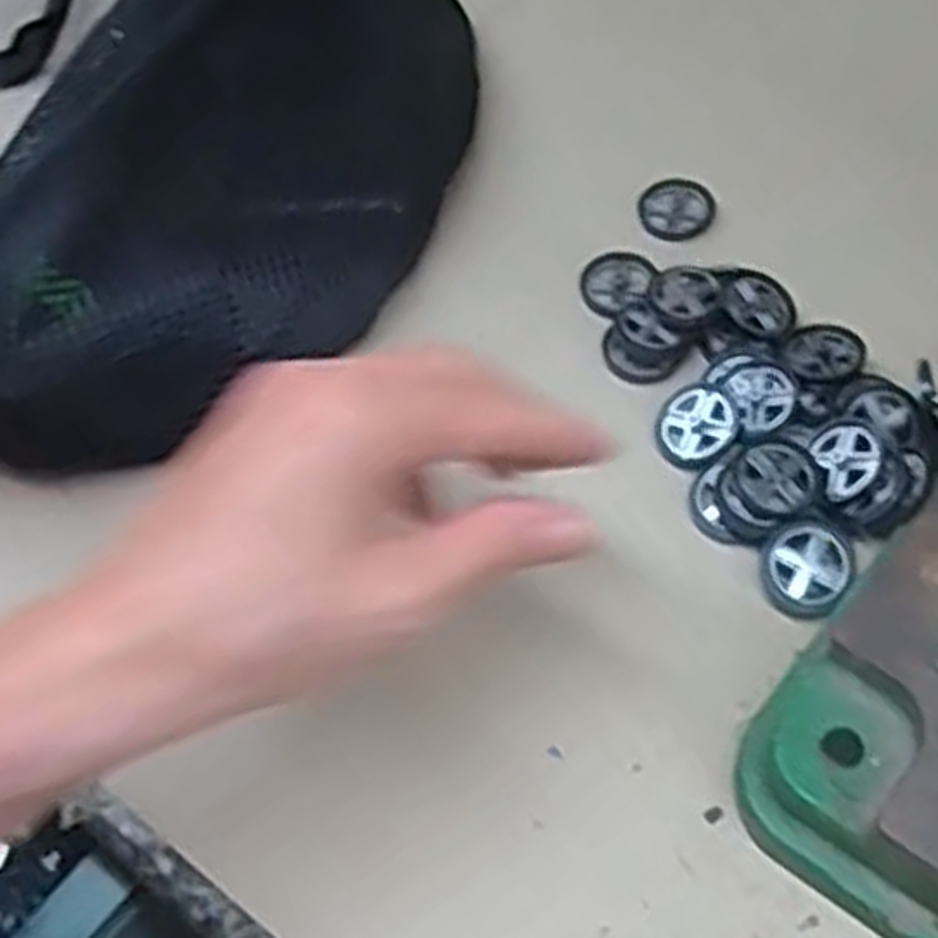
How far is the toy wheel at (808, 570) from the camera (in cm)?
37.8
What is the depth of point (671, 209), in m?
0.47
